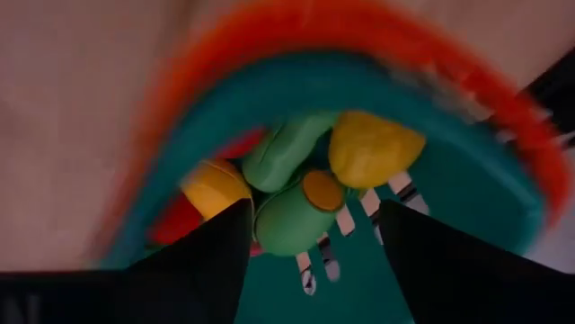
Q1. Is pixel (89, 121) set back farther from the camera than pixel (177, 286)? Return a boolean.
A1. true

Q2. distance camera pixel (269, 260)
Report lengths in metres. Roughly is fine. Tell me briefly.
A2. Close to 0.24 metres.

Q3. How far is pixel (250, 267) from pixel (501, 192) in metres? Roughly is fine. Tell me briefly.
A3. Around 0.18 metres.

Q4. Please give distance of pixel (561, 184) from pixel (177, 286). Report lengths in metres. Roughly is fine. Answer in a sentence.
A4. It's about 0.14 metres.

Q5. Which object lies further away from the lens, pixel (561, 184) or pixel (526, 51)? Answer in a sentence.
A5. That would be pixel (526, 51).

